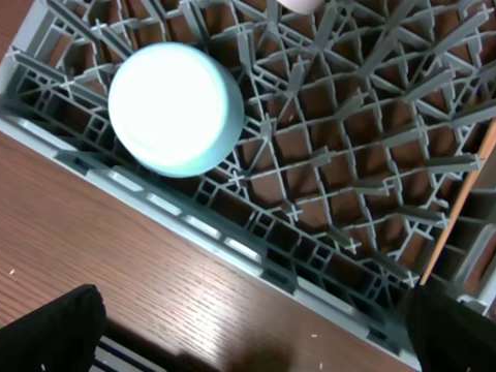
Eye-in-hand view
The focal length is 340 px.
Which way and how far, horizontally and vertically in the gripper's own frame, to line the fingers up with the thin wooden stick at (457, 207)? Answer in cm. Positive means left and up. (-20.5, -9.2)
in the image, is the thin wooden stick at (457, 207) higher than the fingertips yes
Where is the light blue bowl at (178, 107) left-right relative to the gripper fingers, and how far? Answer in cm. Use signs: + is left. 5.8
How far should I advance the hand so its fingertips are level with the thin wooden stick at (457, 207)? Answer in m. 0.219
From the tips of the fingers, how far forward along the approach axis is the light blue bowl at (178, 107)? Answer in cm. 19.6
